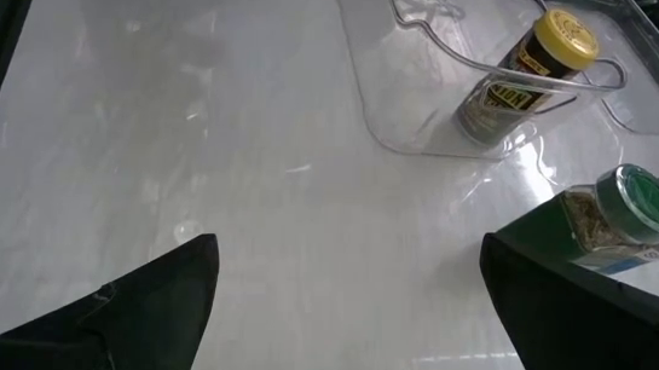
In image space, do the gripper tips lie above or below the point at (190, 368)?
above
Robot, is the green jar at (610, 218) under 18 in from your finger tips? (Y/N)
Y
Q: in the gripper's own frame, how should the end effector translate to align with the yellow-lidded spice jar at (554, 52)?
5.9 in right, 2.0 in up
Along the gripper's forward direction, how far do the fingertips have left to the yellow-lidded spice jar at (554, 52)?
7.5 in
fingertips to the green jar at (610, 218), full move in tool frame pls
5.8 in right, 1.3 in down, 3.9 in forward
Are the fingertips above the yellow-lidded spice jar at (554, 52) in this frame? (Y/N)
N
